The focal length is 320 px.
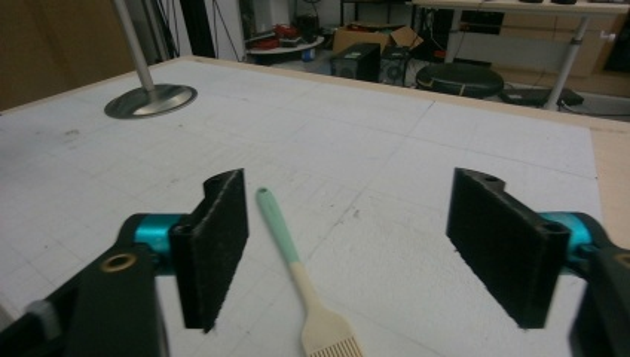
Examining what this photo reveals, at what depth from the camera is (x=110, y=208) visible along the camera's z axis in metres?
0.314

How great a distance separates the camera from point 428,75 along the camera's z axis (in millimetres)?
1219

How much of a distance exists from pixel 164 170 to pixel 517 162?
0.393 meters

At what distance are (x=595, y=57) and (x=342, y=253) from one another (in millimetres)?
2441

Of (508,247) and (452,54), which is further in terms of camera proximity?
(452,54)

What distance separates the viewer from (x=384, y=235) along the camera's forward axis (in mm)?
269

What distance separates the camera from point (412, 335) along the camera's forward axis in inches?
7.86

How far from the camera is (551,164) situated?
0.345 meters

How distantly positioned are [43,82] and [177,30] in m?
0.778

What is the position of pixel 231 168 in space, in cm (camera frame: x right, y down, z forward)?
(-9.4, -1.0, 36.5)

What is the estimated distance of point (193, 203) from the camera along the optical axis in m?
0.316

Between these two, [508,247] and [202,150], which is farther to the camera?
[202,150]

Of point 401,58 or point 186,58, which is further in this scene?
point 401,58

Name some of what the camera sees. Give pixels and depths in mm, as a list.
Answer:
- brush [297,274]: 239 mm

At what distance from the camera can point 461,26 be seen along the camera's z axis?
6.104ft

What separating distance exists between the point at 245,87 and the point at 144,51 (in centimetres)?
221.2

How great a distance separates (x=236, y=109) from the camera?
1.653 feet

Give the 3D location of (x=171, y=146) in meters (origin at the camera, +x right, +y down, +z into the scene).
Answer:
(-0.184, -0.040, 0.413)
